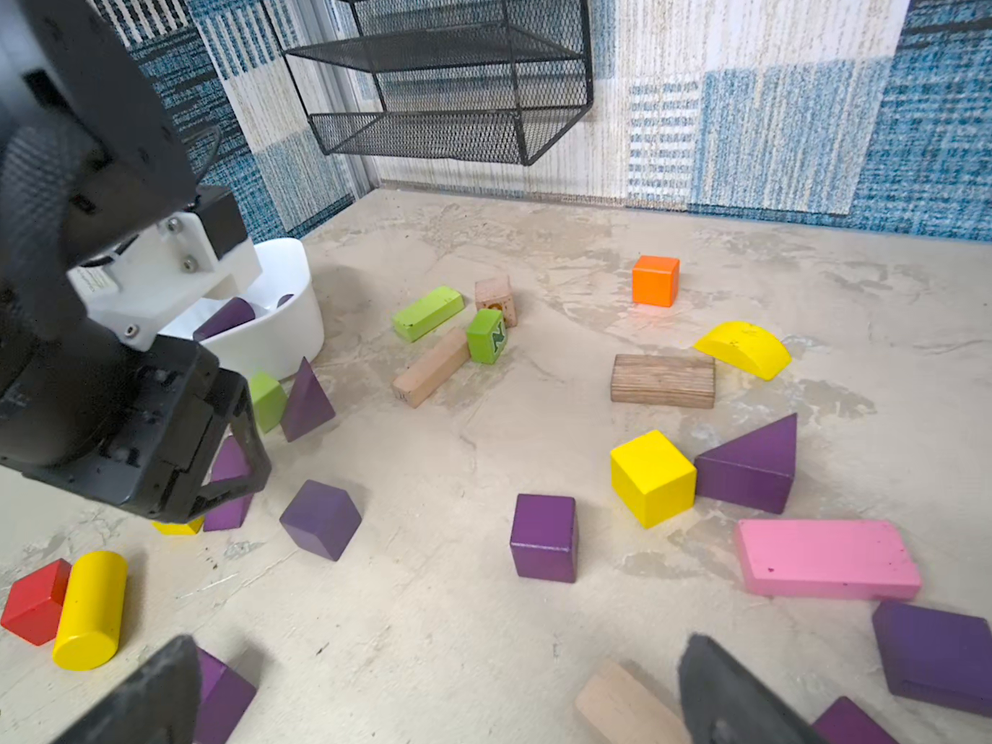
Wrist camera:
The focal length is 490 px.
Please tell me the depth of the pink bar near column 803, row 558 as seen from the camera.
1: 21 centimetres 2: 33 centimetres
1
How wide does the pink bar near column 803, row 558 measure?
3 centimetres
depth from camera for the yellow wooden cube near column 654, row 474
1: 4 centimetres 2: 7 centimetres 3: 13 centimetres 4: 24 centimetres
4
